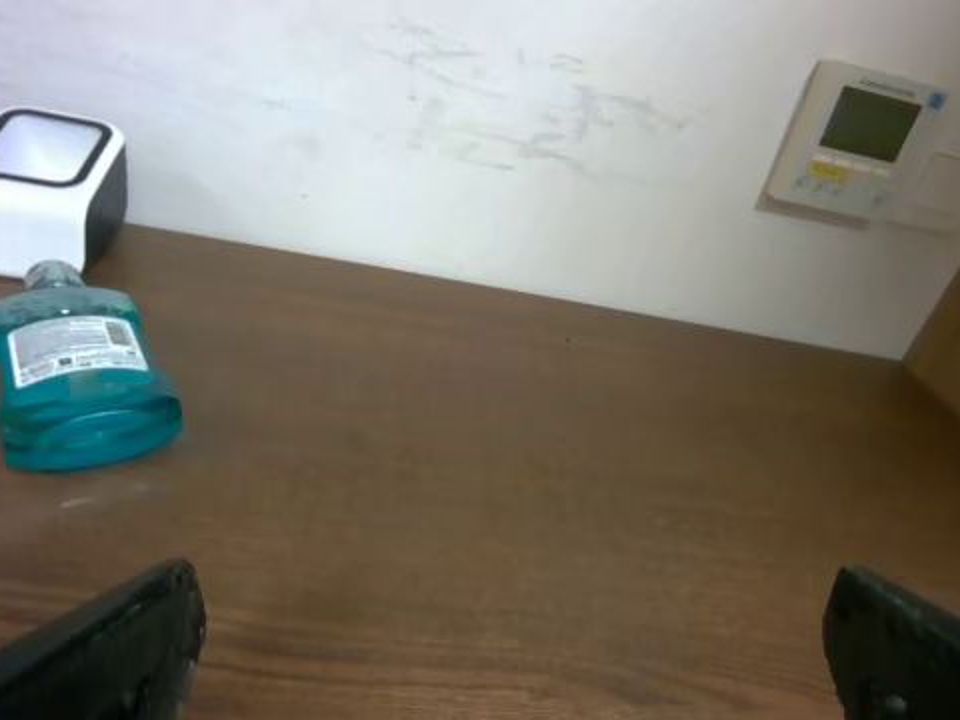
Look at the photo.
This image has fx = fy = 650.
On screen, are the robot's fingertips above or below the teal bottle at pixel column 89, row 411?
Below.
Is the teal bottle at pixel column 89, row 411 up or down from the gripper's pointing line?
Down.
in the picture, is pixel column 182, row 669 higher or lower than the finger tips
Lower.
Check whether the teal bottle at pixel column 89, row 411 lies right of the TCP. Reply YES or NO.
NO
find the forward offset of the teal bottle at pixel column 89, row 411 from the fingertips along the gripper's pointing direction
About 197 millimeters.
